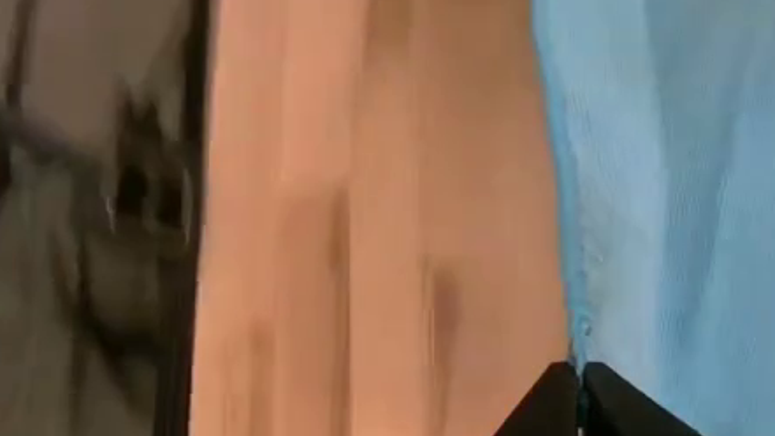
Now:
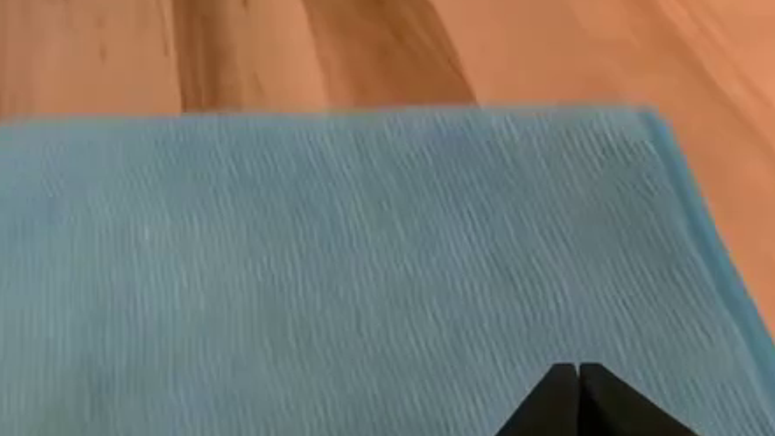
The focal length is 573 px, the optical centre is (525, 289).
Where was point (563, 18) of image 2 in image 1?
out of view
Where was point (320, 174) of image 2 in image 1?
out of view
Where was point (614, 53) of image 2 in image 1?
out of view
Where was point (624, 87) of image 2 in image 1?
out of view
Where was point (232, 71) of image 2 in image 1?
out of view
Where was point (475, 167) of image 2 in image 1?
out of view
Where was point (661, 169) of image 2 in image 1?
out of view
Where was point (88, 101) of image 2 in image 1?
out of view
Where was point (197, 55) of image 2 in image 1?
out of view
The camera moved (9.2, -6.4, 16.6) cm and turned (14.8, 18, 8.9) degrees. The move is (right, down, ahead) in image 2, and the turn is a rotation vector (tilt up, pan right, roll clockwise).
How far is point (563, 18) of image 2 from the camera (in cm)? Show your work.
Same point in image 1: out of view, so can't triangulate
Depth ≈ 19.5 cm
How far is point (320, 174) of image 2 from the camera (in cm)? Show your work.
Same point in image 1: out of view, so can't triangulate
Depth ≈ 16.6 cm
